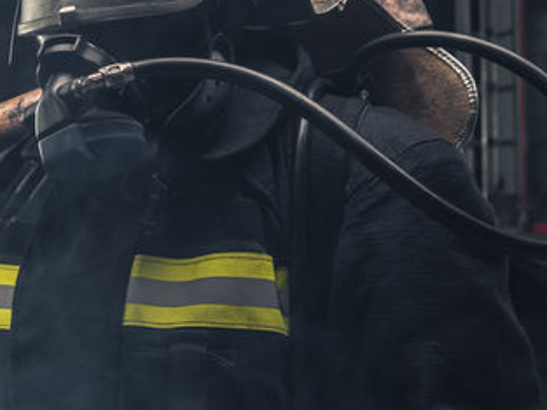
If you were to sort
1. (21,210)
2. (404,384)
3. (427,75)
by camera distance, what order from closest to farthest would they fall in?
(404,384) < (21,210) < (427,75)

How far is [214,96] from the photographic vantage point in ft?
3.95

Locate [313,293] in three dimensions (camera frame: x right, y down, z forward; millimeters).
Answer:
(50, 118, 1148)

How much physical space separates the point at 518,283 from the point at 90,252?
8598mm

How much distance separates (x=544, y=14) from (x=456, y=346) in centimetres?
542

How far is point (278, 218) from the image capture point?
1162 millimetres

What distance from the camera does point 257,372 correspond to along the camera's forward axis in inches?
43.1

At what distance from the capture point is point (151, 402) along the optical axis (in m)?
1.10

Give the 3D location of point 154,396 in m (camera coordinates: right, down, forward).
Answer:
(-0.16, 0.25, 1.10)

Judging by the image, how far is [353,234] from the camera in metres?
1.12

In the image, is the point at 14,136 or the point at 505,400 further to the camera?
the point at 14,136

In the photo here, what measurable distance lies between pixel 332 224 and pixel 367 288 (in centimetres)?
11

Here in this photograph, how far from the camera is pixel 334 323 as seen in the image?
44.9 inches

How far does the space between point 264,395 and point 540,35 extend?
5.48m

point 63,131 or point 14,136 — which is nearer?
point 63,131

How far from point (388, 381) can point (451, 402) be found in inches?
3.0

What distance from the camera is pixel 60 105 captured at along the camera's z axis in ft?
3.56

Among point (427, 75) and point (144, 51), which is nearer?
point (144, 51)

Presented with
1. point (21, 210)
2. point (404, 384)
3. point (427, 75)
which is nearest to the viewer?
point (404, 384)

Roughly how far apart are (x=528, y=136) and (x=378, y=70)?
505 centimetres

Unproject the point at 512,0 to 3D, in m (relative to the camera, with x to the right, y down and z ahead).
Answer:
(1.68, -1.47, 6.36)

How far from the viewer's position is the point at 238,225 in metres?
1.14

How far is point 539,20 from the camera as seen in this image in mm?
6104
